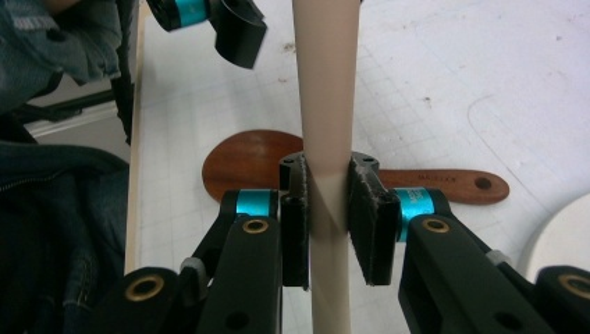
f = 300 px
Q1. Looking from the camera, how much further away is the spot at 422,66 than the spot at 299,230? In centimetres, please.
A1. 21.6 cm.

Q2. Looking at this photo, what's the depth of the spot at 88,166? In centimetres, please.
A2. 39.1 cm.

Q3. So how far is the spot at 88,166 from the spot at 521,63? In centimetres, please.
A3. 50.1 cm.

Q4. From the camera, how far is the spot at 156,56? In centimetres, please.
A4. 36.3 cm.

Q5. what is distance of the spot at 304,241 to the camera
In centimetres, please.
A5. 7.7 cm.

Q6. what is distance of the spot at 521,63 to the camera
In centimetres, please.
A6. 27.8 cm.

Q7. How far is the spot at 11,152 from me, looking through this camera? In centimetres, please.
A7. 30.8 cm.

